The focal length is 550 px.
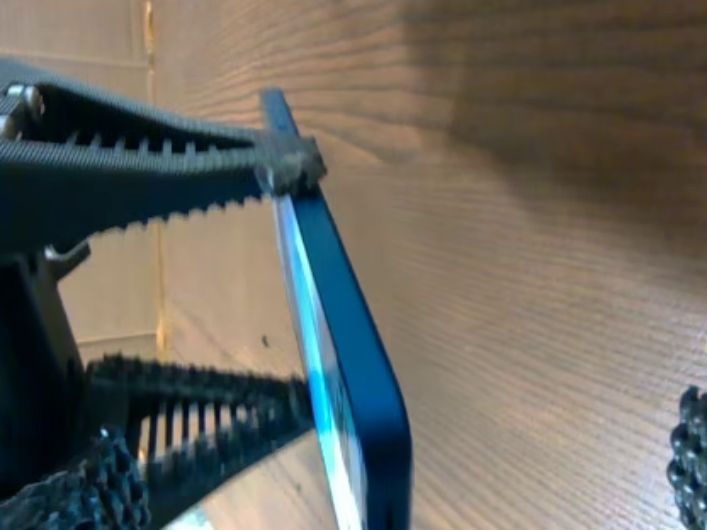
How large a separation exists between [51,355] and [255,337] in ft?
1.093

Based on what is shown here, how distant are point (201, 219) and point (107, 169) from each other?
532 mm

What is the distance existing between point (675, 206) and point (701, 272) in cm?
2.1

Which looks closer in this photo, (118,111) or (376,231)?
(118,111)

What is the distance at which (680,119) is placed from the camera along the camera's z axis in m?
0.153

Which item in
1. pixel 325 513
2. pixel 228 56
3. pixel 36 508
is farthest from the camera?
pixel 228 56

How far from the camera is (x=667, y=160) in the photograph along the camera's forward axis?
0.515ft

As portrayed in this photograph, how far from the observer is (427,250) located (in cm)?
26.3

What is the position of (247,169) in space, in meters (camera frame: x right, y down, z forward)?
(-0.021, -0.019, 0.113)

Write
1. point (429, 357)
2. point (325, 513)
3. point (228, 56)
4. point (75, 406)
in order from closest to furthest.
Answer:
1. point (75, 406)
2. point (429, 357)
3. point (325, 513)
4. point (228, 56)

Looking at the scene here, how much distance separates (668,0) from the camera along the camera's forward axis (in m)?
0.153

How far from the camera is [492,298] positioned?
0.227 meters

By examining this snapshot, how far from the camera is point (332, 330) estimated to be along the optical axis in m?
0.083

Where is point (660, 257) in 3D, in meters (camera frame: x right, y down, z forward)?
(0.093, -0.002, 0.161)

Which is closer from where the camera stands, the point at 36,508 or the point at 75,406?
the point at 36,508

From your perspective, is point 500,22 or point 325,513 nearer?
point 500,22

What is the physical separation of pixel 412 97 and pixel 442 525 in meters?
0.209

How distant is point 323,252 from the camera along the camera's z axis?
101 mm

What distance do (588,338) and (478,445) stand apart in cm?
8.1

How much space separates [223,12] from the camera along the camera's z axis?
1.638 feet

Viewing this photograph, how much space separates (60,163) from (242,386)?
9.5 cm

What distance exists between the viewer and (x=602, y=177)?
0.579 feet

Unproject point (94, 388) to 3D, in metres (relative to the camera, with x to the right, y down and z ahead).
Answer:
(-0.079, 0.038, 0.174)
